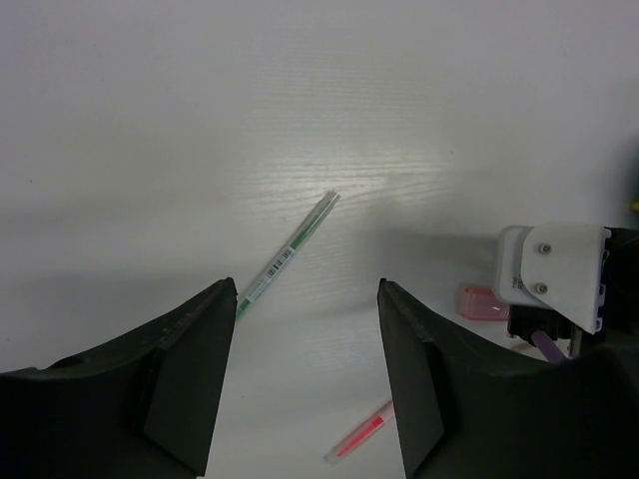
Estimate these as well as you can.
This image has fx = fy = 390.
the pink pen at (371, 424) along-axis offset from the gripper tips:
7mm
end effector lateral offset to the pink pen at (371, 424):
46mm right
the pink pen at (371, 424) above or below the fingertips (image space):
below
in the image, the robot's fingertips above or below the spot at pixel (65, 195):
below
